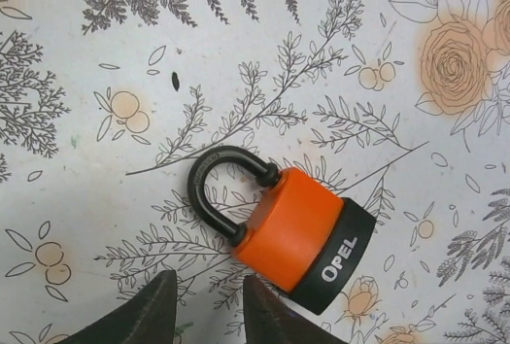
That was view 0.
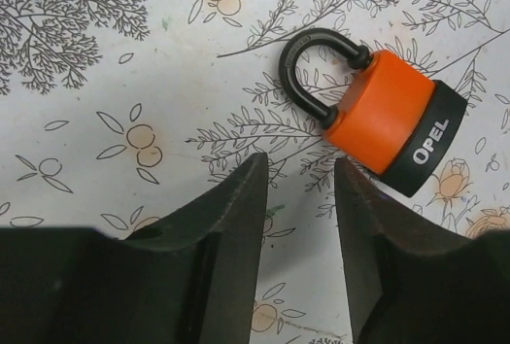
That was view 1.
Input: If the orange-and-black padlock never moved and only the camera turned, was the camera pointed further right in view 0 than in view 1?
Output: yes
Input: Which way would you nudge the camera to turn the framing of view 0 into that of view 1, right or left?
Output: left
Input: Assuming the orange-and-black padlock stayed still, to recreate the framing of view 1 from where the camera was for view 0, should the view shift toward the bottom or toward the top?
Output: toward the bottom
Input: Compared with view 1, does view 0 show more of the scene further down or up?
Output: up
